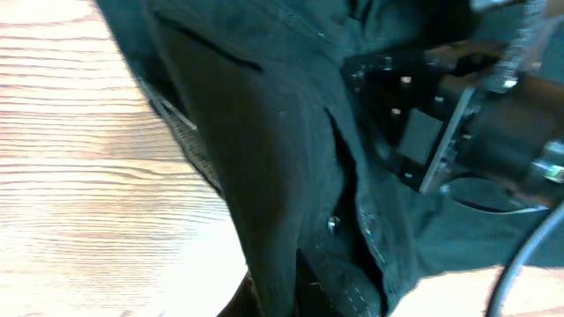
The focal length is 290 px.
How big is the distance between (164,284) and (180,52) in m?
0.222

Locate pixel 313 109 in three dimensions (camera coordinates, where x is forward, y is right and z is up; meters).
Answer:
(0.247, 0.025, 0.043)

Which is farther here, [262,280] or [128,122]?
[128,122]

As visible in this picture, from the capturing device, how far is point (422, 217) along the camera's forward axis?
283 millimetres

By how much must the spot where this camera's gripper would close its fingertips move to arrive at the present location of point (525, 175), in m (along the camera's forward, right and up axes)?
(0.038, 0.115, 0.026)

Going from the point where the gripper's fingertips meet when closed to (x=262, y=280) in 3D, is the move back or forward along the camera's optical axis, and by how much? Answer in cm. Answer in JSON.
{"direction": "back", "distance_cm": 2.7}

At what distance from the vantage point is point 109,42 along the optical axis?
219 mm

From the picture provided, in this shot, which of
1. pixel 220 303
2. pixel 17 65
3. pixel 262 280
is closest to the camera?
pixel 262 280

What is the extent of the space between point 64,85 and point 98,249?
0.151 metres

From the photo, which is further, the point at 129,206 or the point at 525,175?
the point at 129,206

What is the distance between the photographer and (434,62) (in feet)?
0.495

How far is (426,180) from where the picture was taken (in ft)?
0.501

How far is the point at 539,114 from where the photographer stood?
130 mm

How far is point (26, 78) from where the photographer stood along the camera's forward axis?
22.3 cm

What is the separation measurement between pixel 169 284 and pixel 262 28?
10.13 inches

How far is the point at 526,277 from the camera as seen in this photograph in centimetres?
31.2

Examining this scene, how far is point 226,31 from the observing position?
228 millimetres

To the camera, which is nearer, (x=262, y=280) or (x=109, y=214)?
(x=262, y=280)

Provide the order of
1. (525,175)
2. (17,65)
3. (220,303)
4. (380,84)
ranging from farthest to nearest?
(220,303) → (17,65) → (380,84) → (525,175)

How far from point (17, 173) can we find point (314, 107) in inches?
10.29

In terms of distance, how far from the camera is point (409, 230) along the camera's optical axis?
28.4cm

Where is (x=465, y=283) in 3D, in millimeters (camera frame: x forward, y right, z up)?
(308, 198, -136)

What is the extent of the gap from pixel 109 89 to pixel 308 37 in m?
0.167

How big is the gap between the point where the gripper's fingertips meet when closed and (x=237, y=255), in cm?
20.0

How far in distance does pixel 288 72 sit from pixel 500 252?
0.285m

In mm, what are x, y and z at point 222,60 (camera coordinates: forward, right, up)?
(229, -49, 80)

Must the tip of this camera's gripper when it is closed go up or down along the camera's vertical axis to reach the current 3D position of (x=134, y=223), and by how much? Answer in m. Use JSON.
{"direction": "down", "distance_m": 0.025}
